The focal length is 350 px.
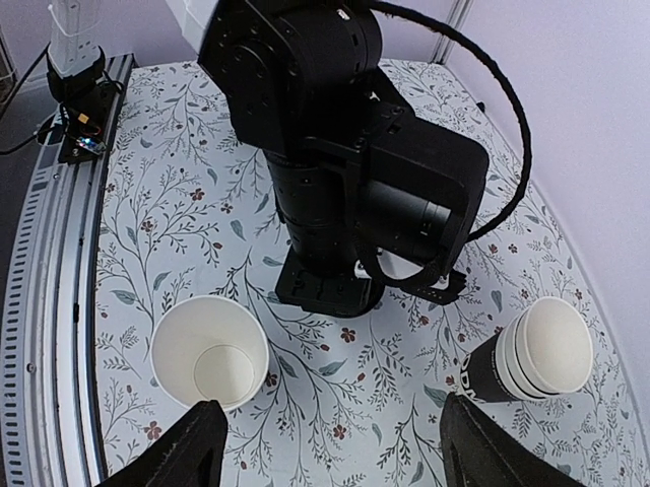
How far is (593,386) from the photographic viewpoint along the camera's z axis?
0.369 meters

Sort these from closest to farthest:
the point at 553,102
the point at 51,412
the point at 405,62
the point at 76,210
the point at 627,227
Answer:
the point at 51,412, the point at 76,210, the point at 627,227, the point at 553,102, the point at 405,62

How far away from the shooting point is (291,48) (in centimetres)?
12.4

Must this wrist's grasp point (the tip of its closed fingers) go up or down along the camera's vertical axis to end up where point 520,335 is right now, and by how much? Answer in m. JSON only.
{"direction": "down", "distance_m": 0.025}

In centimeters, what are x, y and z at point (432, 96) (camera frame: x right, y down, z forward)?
(21.6, -29.4, 64.1)

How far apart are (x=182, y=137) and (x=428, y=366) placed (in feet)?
1.493

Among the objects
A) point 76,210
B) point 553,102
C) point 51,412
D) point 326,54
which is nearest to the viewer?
point 326,54

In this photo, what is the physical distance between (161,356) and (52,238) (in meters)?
0.272

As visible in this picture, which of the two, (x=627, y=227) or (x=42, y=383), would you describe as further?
(x=627, y=227)

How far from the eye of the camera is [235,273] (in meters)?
0.377

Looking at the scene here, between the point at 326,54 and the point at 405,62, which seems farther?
the point at 405,62

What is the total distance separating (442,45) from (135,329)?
2.861 feet

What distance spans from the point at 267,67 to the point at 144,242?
31.9 cm

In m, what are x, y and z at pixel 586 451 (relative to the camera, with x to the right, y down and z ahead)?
(0.354, 0.287, 0.316)

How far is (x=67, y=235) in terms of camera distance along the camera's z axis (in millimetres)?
356

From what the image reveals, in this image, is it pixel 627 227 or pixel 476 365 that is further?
pixel 627 227

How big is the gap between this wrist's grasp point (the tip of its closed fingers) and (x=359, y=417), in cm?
25.9

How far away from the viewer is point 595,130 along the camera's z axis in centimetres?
43.3

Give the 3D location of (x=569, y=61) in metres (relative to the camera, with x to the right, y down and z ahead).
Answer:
(0.425, -0.315, 0.445)

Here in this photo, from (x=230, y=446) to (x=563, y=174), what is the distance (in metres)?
0.655

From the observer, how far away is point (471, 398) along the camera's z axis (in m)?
0.328

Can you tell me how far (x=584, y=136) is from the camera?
1.504 ft

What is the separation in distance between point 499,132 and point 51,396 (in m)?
0.868

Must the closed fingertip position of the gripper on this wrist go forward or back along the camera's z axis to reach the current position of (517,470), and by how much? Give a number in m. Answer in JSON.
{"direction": "back", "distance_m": 0.040}

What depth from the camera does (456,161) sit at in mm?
140

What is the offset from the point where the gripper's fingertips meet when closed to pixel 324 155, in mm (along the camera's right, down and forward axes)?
(-2, -96, 78)

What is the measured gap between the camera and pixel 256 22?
123mm
